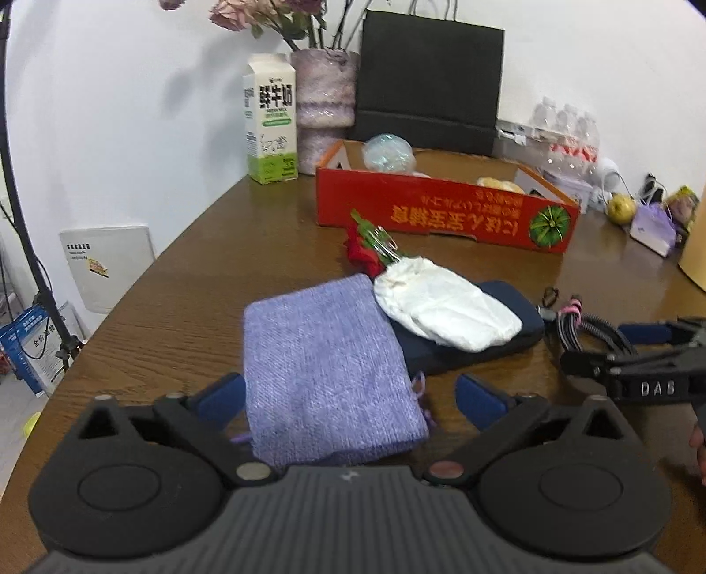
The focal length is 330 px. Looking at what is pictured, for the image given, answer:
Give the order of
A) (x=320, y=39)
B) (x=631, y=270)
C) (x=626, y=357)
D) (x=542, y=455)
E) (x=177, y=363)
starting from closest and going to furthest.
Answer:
(x=542, y=455) → (x=626, y=357) → (x=177, y=363) → (x=631, y=270) → (x=320, y=39)

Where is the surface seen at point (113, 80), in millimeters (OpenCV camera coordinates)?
(-591, -533, 524)

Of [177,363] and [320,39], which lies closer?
[177,363]

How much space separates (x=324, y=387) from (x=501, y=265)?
0.250 m

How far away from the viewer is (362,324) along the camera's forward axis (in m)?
0.202

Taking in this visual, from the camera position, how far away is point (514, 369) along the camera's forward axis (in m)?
0.203

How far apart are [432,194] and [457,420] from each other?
0.818 ft

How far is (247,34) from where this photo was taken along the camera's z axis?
1.650 ft

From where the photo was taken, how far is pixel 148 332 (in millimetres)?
219

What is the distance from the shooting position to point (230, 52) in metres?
0.525

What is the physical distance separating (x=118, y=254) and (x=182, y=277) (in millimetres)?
748

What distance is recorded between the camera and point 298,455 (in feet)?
0.466

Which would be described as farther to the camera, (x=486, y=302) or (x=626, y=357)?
(x=486, y=302)

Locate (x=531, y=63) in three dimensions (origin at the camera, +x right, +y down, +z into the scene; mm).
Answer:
(391, -499, 500)

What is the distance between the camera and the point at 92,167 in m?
0.654

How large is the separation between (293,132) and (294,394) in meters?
0.474

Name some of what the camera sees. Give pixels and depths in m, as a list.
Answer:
- unpacked lilac knitted pouch (327, 367): 0.183 m

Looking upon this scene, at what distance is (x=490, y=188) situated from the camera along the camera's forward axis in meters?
0.328
